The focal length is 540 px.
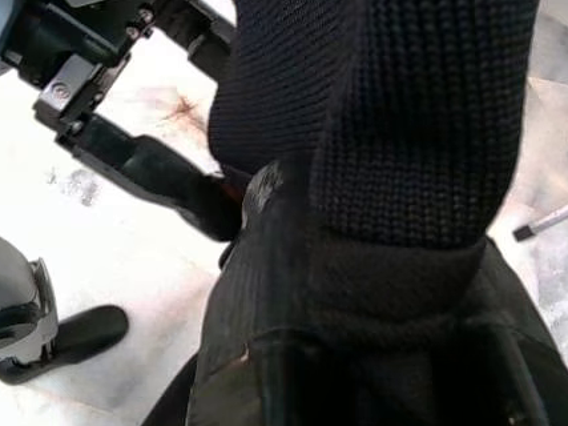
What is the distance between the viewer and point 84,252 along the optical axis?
0.905 metres

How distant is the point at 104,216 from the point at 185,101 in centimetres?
28.3

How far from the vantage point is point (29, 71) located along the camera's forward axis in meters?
0.179

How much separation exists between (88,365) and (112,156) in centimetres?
70.5

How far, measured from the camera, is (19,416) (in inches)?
30.56

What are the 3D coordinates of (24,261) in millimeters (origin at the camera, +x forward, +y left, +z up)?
(504, 240, -44)

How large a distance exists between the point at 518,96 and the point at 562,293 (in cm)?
99.1

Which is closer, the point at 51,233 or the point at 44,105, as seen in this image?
the point at 44,105

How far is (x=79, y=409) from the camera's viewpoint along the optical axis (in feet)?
2.584

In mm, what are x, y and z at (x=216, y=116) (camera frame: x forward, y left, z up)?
(122, 16, 22)

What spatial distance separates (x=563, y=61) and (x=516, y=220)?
41.8 cm

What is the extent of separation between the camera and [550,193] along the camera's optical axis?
999 mm

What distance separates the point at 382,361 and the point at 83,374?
83.5 centimetres

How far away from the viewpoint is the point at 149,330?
852mm

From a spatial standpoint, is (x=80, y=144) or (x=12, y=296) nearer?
(x=80, y=144)

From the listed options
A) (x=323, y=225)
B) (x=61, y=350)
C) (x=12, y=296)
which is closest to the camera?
(x=323, y=225)

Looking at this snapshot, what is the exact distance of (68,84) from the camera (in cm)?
17.7

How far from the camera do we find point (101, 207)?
37.16 inches

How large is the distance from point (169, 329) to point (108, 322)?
0.094m

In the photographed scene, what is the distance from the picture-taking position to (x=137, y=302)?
2.862ft

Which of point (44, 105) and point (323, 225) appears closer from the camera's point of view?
point (323, 225)

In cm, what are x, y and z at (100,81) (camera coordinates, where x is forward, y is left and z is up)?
(18.3, 6.3, 4.5)

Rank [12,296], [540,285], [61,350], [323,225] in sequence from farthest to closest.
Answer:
[540,285]
[61,350]
[12,296]
[323,225]
